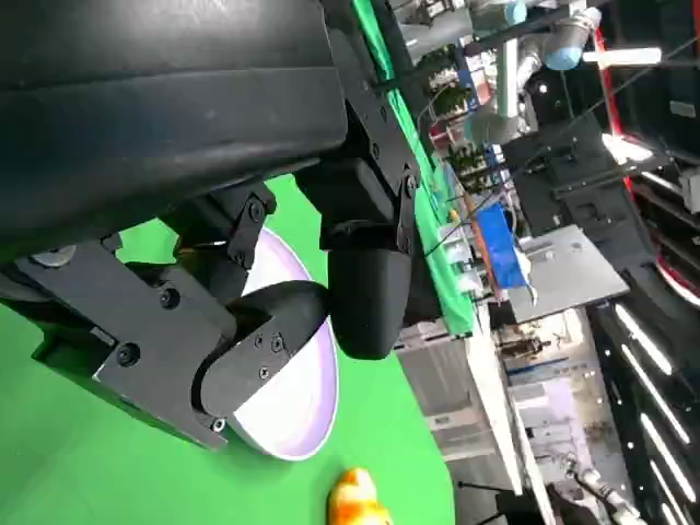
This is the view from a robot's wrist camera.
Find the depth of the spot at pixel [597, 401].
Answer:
421.4 centimetres.
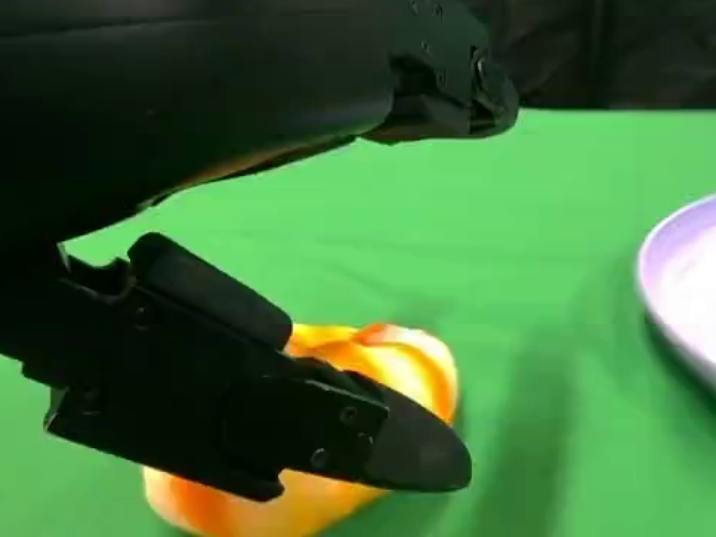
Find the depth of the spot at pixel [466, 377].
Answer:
22.0 centimetres.
